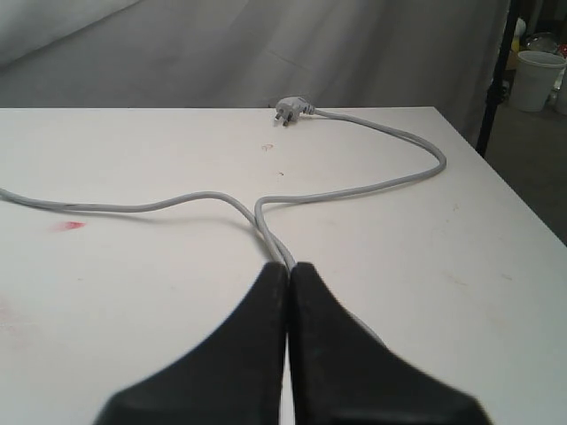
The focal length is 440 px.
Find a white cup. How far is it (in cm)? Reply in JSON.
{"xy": [538, 71], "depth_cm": 232.6}
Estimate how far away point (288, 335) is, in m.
0.106
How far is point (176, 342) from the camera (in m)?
0.316
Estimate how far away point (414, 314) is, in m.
0.344
